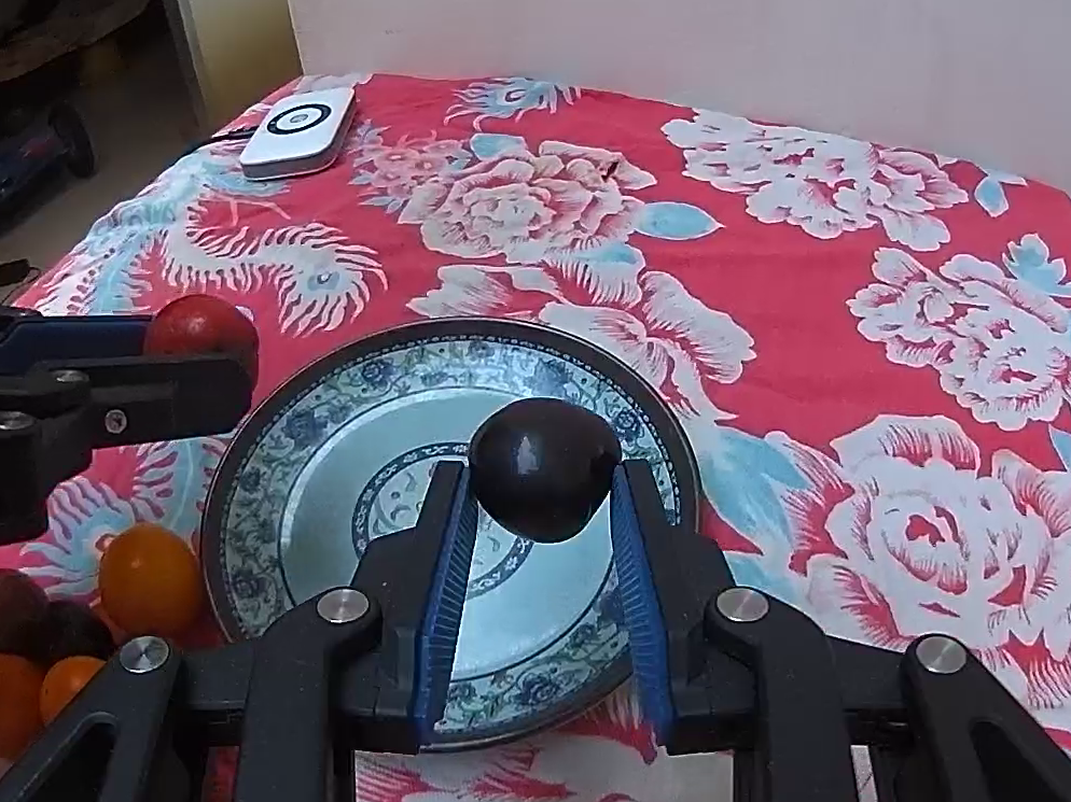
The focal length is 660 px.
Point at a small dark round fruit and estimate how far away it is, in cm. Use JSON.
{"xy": [543, 470], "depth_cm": 11.2}
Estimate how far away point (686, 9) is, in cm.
35.3
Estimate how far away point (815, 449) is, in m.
0.203
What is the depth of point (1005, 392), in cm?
21.4
